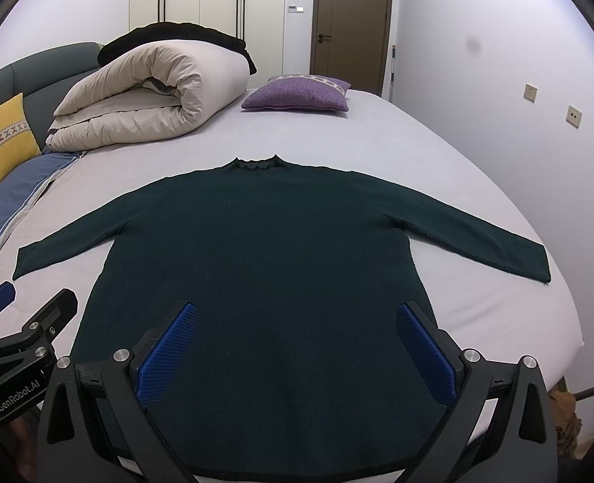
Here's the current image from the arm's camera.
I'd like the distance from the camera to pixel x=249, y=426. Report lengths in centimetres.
The distance between the lens and pixel x=249, y=426 is 18 centimeters.
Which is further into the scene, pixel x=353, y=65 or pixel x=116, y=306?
Depth comparison of pixel x=353, y=65 and pixel x=116, y=306: the farther is pixel x=353, y=65.
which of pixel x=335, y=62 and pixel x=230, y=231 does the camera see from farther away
Between pixel x=335, y=62 and pixel x=230, y=231, the greater distance from the camera belongs to pixel x=335, y=62.
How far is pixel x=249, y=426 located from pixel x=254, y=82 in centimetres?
The direct distance between pixel x=249, y=426 and pixel x=254, y=82 works out to 308 centimeters.
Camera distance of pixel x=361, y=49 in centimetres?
Looking through the camera, pixel x=361, y=49 is about 224 centimeters away.
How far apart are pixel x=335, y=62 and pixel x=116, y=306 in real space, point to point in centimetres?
Taking depth into account, pixel x=335, y=62 and pixel x=116, y=306 are 325 centimeters apart.
